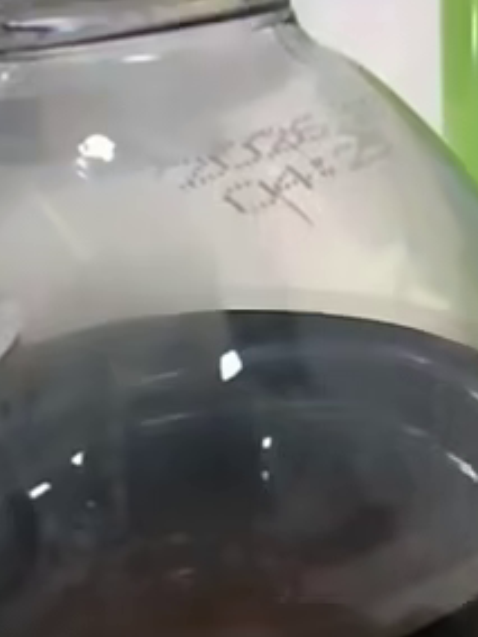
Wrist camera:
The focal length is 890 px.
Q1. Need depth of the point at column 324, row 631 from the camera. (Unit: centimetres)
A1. Approx. 5.7 cm.

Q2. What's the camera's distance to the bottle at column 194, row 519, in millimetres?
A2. Approx. 58 mm.

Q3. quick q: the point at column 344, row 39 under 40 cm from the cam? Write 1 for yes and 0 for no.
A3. 0

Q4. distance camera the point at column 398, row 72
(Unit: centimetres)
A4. Approx. 73.6 cm.

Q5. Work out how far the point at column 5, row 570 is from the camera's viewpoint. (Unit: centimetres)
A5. Approx. 5.8 cm.

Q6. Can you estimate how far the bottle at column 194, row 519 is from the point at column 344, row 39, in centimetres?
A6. Approx. 75.9 cm.

